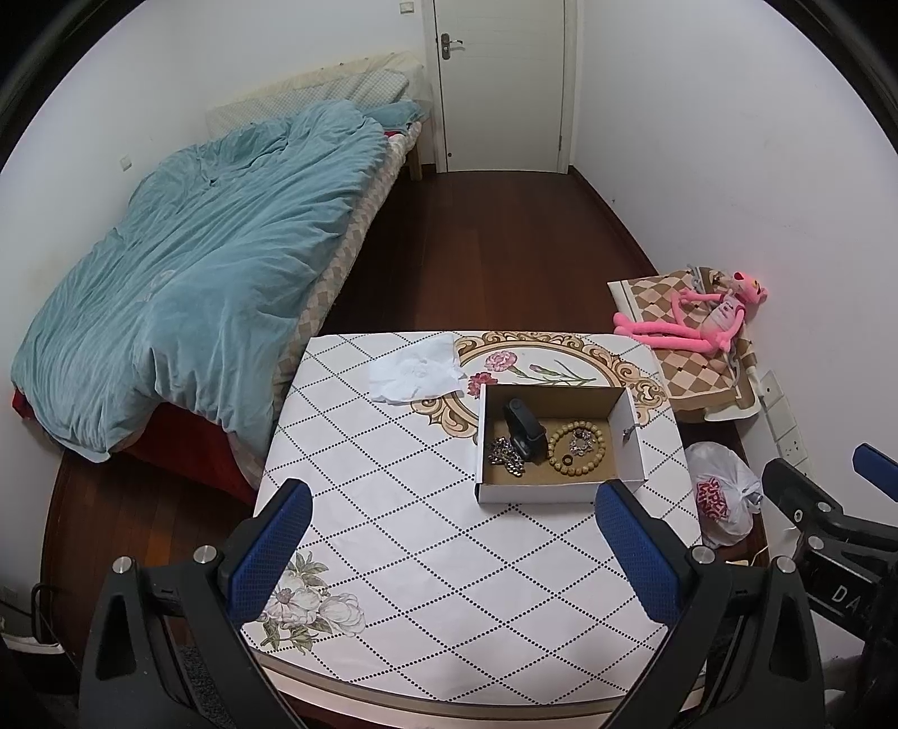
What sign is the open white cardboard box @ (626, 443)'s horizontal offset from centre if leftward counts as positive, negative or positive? negative
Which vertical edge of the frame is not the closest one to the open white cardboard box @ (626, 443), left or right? left
